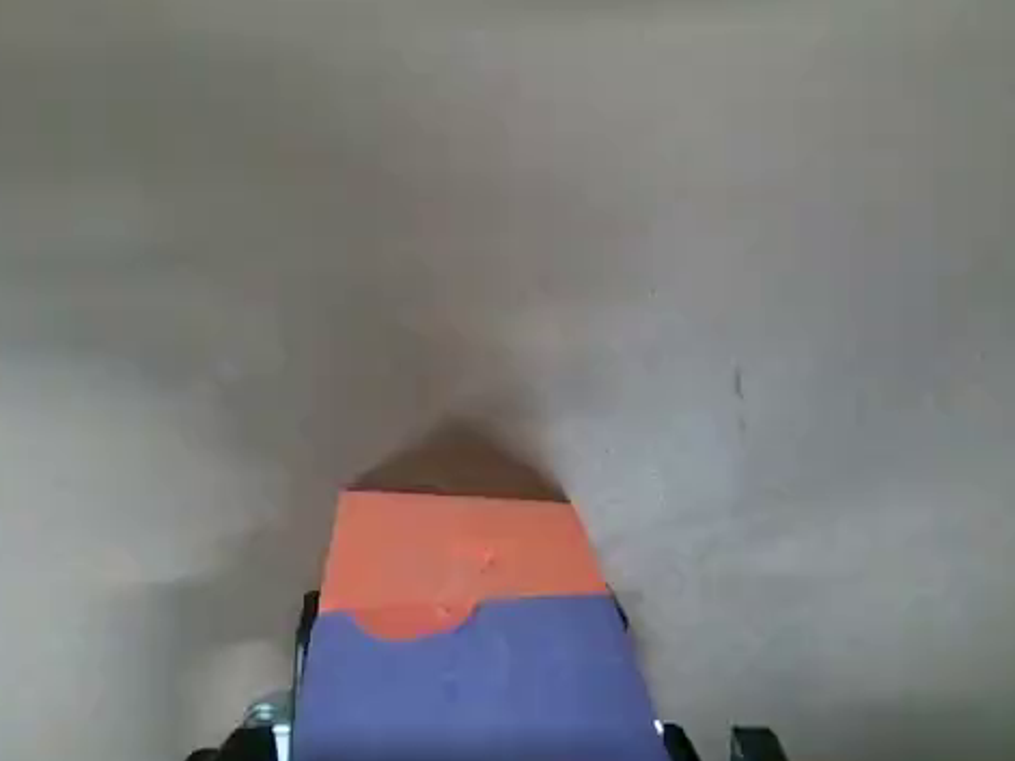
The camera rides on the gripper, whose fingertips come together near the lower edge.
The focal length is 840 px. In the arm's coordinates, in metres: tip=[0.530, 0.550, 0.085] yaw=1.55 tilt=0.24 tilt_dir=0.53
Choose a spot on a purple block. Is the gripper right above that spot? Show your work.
Purple block: at (477, 738)
Where the gripper would land: (510, 740)
Offset right in the image ≈ -0.006 m
Offset up in the image ≈ 0.014 m
Image right, in the arm's axes = (cos(yaw), sin(yaw)) = (cos(1.55), sin(1.55)) = (0.021, 1.000)
Image up, in the arm's axes = (-sin(yaw), cos(yaw)) = (-1.000, 0.021)
Move = offset right × image right + offset up × image up = -0.006 × (0.021, 1.000) + 0.014 × (-1.000, 0.021) = (-0.014, -0.006) m
Target = tip + move = (0.530, 0.550) + (-0.014, -0.006) = (0.516, 0.544) m
Length of the move = √((-0.014)² + (-0.006)²) = 0.015 m
Lined up (within 0.02 m)? 0.015 < 0.02, so yes
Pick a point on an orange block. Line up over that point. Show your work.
Orange block: at (468, 555)
Where the gripper would land: (510, 740)
Offset right in the image ≈ -0.006 m
Offset up in the image ≈ 0.017 m
Image right, in the arm's axes = (cos(yaw), sin(yaw)) = (cos(1.55), sin(1.55)) = (0.021, 1.000)
Image up, in the arm's axes = (-sin(yaw), cos(yaw)) = (-1.000, 0.021)
Move = offset right × image right + offset up × image up = -0.006 × (0.021, 1.000) + 0.017 × (-1.000, 0.021) = (-0.017, -0.006) m
Target = tip + move = (0.530, 0.550) + (-0.017, -0.006) = (0.513, 0.544) m
Length of the move = √((-0.017)² + (-0.006)²) = 0.018 m
Lined up before the move (within 0.02 m)? 0.018 < 0.02, so yes
